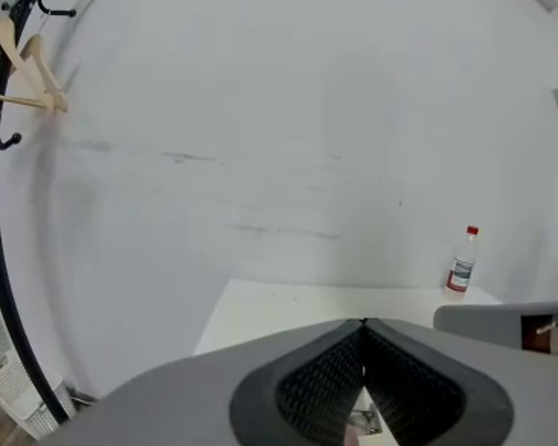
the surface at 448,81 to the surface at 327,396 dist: 81.5 centimetres
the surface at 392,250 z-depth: 61.4 centimetres
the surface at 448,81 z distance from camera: 49.3 centimetres
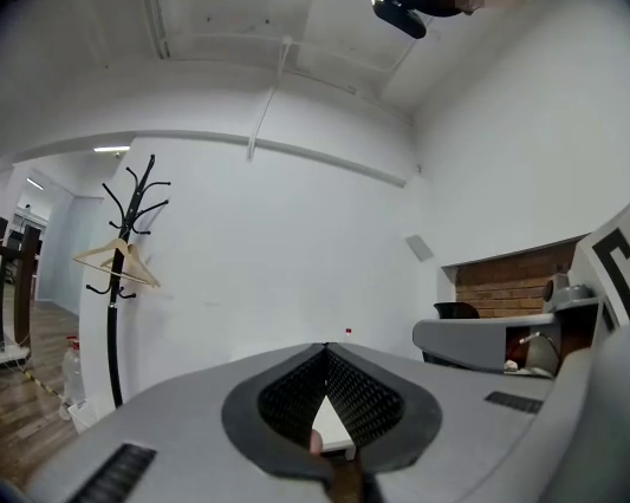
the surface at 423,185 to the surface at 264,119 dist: 144.8 centimetres
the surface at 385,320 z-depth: 115.8 centimetres
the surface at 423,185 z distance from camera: 134.2 centimetres
